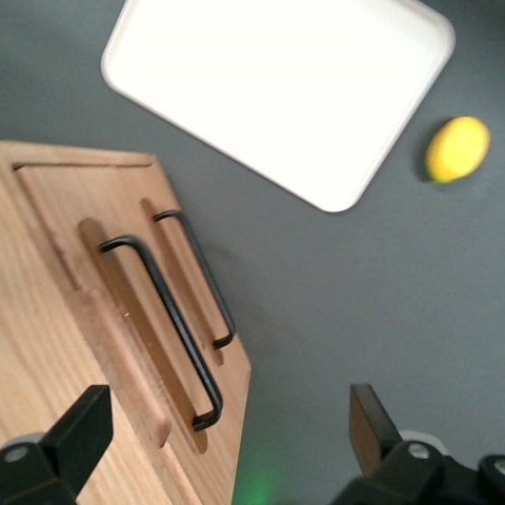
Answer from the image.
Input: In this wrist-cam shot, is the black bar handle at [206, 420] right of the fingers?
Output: nope
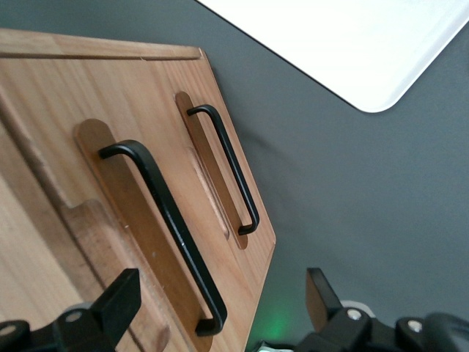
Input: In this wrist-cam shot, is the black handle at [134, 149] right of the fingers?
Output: nope
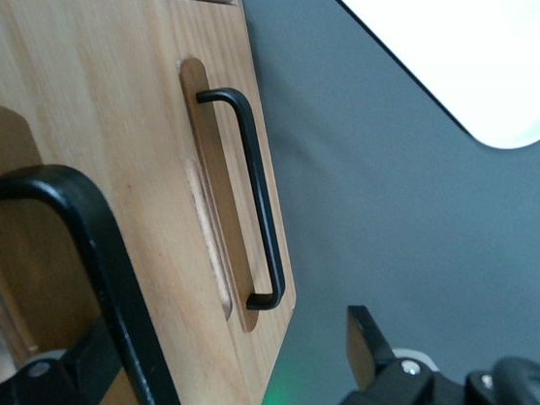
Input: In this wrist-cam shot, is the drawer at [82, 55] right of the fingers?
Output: nope
